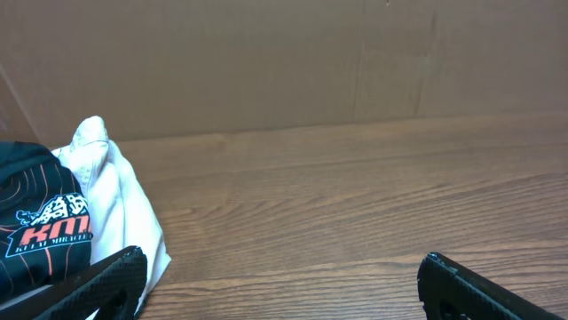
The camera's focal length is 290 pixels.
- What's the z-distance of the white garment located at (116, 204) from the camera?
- 12.3 inches
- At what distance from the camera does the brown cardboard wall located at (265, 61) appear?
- 21.9 inches
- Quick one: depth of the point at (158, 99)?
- 22.4 inches
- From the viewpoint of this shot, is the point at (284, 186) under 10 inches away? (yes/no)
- no
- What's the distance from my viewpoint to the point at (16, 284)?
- 7.9 inches
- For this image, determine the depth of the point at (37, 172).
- 11.1 inches
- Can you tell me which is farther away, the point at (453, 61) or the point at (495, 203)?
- the point at (453, 61)
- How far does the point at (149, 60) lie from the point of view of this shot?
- 21.0 inches
